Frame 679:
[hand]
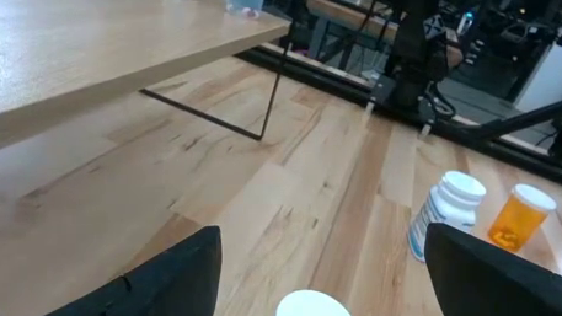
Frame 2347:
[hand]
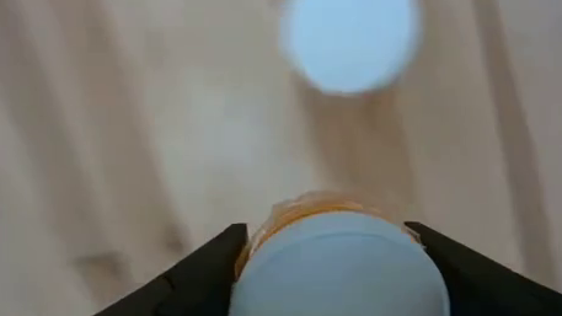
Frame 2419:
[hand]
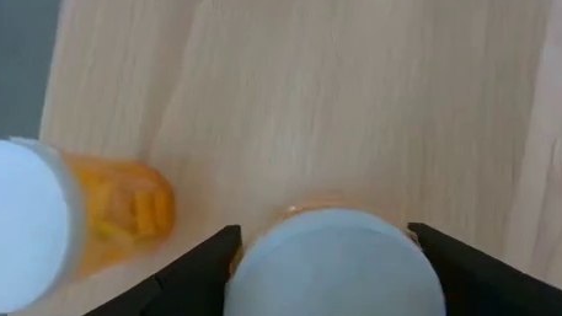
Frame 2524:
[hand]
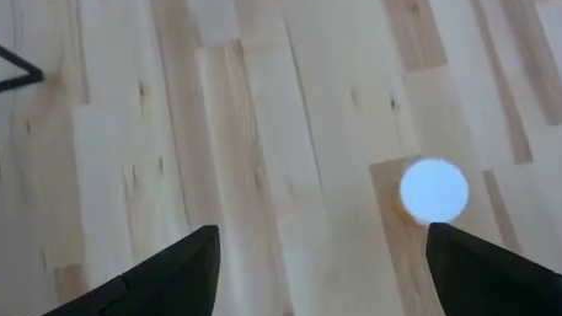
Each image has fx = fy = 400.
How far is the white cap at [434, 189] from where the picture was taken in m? about 0.268 m
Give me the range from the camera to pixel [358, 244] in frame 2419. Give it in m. about 0.071 m
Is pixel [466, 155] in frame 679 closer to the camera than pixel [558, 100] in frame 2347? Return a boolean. false
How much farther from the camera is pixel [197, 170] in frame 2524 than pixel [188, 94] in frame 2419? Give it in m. 0.195 m
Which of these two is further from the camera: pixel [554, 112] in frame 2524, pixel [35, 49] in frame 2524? pixel [35, 49] in frame 2524
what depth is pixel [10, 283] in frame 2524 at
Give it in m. about 0.359 m
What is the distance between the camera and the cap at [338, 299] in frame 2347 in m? about 0.071 m
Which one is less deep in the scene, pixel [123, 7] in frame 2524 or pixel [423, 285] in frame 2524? pixel [423, 285] in frame 2524
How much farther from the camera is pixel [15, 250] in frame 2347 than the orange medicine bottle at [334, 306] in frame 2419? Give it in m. 0.183 m
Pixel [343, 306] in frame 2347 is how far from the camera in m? about 0.071 m
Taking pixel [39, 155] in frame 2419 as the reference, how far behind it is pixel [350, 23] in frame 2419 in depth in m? about 0.052 m
